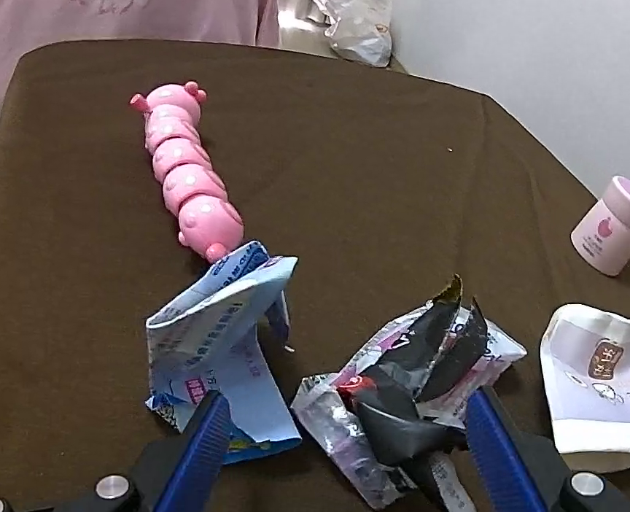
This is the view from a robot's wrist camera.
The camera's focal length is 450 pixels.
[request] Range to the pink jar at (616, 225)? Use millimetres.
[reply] Around 280 millimetres.
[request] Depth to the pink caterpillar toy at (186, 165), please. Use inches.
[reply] Around 8.2 inches.
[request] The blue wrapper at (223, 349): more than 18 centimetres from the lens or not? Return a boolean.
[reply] False
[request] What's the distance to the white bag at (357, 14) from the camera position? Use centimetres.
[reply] Around 165.7 centimetres.
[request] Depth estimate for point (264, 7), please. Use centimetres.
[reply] Around 51.8 centimetres.
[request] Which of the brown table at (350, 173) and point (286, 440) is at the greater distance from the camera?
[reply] The brown table at (350, 173).
